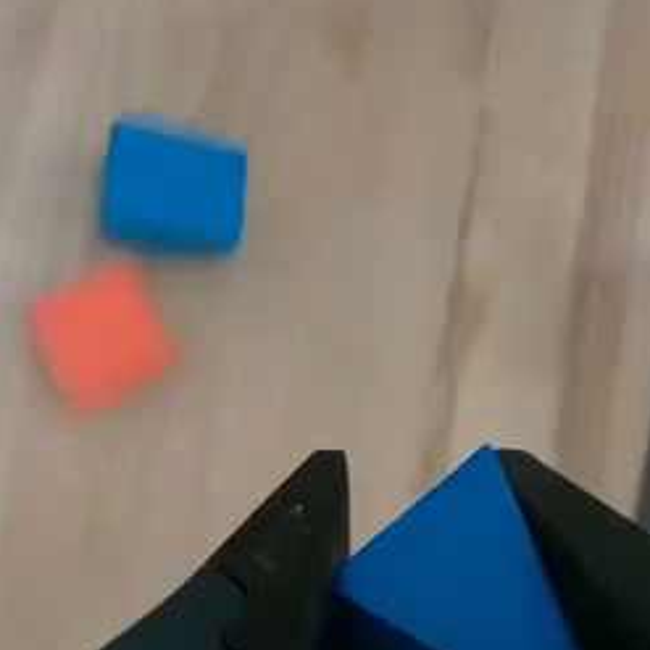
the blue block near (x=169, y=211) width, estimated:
1.4 inches
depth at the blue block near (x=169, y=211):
8.6 inches
